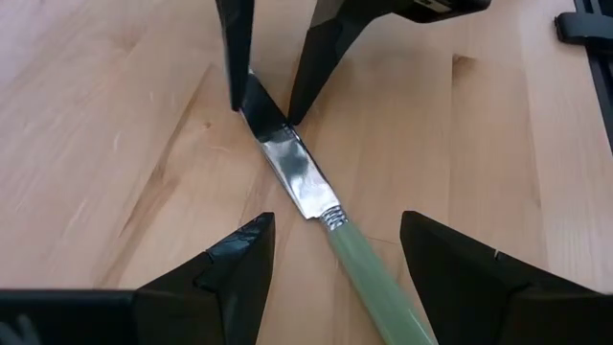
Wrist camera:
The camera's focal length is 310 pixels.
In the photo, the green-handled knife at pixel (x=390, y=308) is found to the right of the gripper.
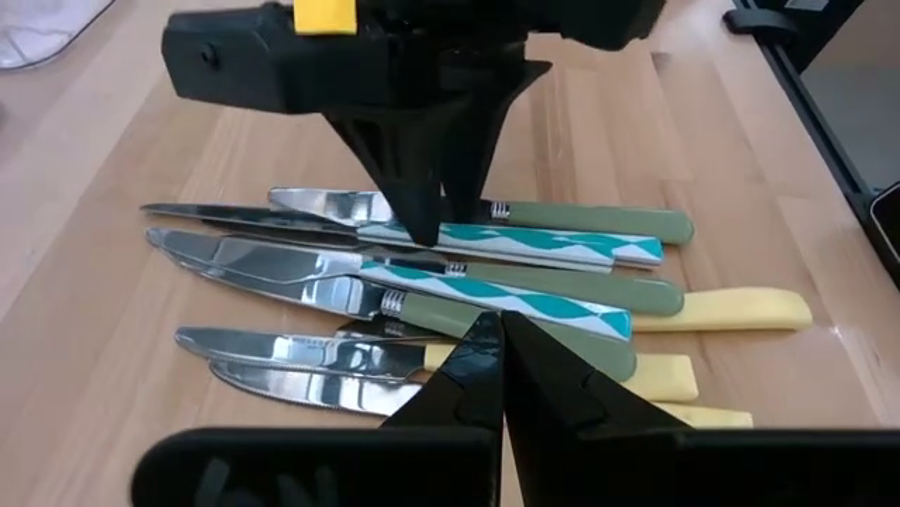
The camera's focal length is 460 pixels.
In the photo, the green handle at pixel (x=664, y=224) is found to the right of the gripper.
